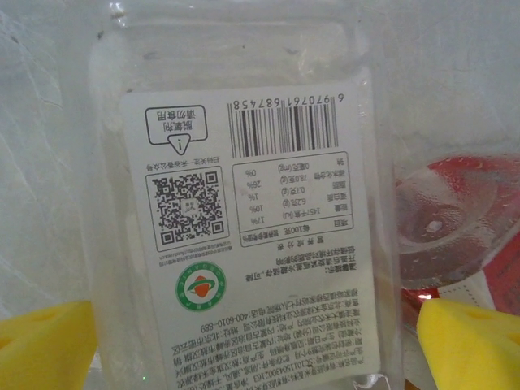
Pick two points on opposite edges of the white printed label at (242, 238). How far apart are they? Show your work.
Physical size ≈ 5.9 cm
Edge pixels: (143, 245), (368, 230)
Apparent size = √((368 − 143)² + (245 − 230)²) = 225 px
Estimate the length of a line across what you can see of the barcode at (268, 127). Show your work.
Physical size ≈ 2.9 cm
Edge pixels: (230, 131), (336, 121)
Apparent size = √((336 − 230)² + (131 − 121)²) = 106 px
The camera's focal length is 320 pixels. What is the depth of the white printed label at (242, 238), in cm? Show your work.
Distance = focal length × physical size / apparent size = 320 × 5.9 / 225 = 8.4 cm
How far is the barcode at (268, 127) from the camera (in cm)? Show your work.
Distance = focal length × physical size / apparent size = 320 × 2.9 / 106 = 8.8 cm
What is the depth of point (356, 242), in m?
0.089
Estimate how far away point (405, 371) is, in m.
0.163
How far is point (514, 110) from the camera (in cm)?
17.2
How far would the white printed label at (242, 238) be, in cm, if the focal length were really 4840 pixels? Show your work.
Distance = focal length × physical size / apparent size = 4840 × 5.9 / 225 = 126.9 cm
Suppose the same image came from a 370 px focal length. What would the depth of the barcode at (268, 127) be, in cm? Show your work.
Distance = focal length × physical size / apparent size = 370 × 2.9 / 106 = 10.1 cm
